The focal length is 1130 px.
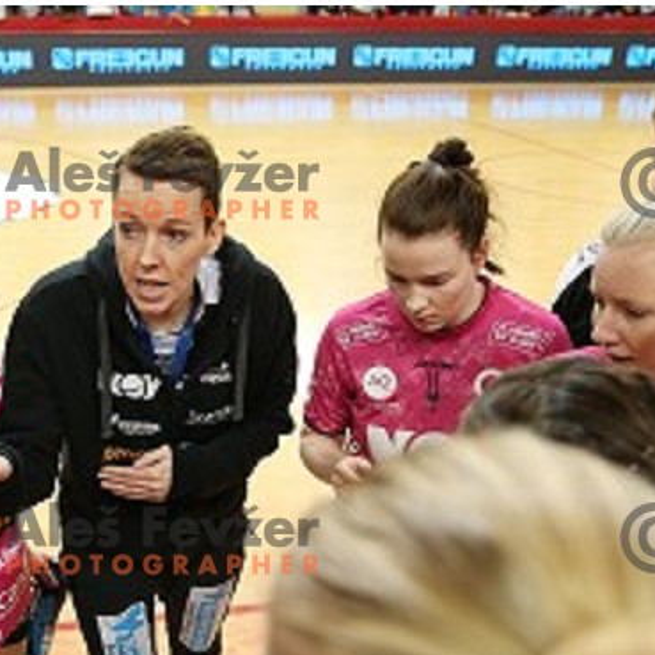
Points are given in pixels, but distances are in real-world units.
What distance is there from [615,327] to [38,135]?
661 centimetres

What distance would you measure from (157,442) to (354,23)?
7276 mm

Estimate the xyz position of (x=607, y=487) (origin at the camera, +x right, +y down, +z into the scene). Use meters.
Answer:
(0.16, 0.09, 0.67)

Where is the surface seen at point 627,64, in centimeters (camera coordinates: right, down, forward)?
(223, -196, 859)

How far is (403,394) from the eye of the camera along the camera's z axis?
71.8 inches

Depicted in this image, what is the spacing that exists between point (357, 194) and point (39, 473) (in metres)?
5.15

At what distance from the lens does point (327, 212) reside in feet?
20.8

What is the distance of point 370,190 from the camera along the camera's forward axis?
6.81 meters

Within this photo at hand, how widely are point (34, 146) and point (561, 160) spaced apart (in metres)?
3.46

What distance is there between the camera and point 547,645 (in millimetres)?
582

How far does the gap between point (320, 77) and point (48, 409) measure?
7.53 m

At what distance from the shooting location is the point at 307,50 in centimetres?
878

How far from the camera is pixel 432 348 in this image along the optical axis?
182 centimetres

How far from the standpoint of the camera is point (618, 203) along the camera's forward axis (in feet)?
21.9

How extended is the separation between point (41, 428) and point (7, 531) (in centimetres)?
23

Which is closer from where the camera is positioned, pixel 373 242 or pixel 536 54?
pixel 373 242

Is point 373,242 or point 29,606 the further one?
point 373,242

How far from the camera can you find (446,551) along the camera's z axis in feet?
2.03

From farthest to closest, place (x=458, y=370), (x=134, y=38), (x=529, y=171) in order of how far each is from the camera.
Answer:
(x=134, y=38), (x=529, y=171), (x=458, y=370)

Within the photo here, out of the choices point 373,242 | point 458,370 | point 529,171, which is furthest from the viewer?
point 529,171

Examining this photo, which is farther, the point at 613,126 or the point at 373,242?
the point at 613,126

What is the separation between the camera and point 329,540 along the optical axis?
67 cm

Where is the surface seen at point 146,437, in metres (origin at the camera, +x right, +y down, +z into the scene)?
(-0.29, 0.18, 1.80)
